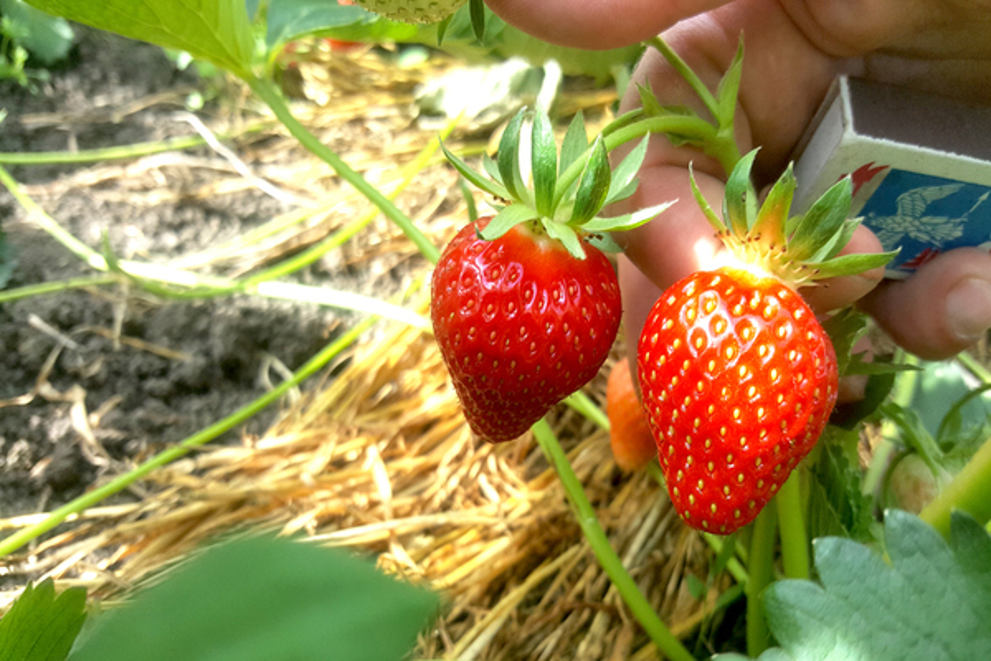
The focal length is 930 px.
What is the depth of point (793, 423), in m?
0.123
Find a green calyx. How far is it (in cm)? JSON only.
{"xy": [557, 184], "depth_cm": 13.0}
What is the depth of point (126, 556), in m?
0.188
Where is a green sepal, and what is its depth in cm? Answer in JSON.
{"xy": [544, 164], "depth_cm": 12.6}
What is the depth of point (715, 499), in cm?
12.5
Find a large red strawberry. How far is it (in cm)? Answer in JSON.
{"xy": [747, 356], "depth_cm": 12.3}
